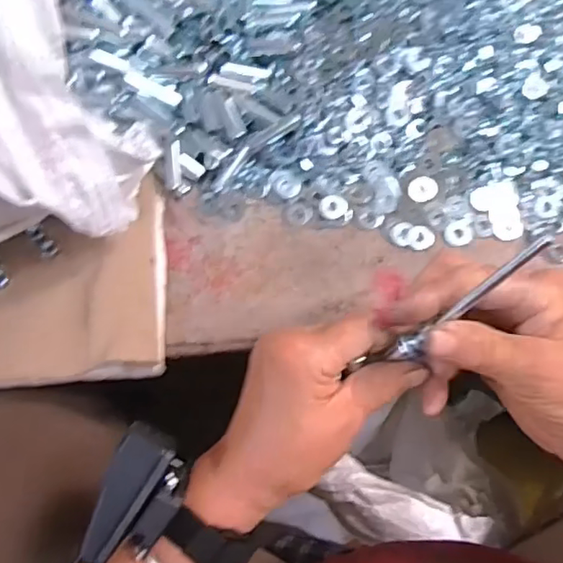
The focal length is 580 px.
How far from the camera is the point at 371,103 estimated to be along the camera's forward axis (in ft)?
1.481

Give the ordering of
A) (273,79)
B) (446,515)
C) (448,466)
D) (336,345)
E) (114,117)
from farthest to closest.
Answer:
(448,466)
(446,515)
(273,79)
(114,117)
(336,345)

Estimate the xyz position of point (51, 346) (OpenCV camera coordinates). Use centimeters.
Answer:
(-15.8, 4.5, 39.5)

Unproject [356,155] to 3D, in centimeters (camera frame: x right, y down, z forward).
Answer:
(5.9, -9.8, 44.9)

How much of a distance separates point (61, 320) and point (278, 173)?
193 millimetres

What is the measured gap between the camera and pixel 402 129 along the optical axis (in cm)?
45.0

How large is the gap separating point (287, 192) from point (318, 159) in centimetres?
3.5

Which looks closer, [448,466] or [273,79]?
[273,79]

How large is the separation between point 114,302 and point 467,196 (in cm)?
27.5

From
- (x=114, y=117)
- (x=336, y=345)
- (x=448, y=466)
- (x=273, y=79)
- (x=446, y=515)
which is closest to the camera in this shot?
(x=336, y=345)

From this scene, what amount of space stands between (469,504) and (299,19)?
0.487 metres

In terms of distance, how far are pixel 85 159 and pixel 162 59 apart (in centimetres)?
14.4

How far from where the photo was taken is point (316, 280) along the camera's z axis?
419 millimetres

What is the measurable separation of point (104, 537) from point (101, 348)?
12.5 centimetres

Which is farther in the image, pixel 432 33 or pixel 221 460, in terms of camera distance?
pixel 432 33

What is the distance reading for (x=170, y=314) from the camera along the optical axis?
412mm

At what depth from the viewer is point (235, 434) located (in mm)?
322

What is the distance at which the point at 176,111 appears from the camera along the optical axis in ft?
1.398

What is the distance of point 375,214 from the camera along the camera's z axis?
0.441m

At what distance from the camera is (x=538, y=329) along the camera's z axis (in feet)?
0.971

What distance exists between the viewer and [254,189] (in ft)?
1.471

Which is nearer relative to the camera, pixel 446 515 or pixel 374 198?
pixel 374 198

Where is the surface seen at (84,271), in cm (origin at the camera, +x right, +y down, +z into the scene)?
(-14.2, -0.7, 41.7)
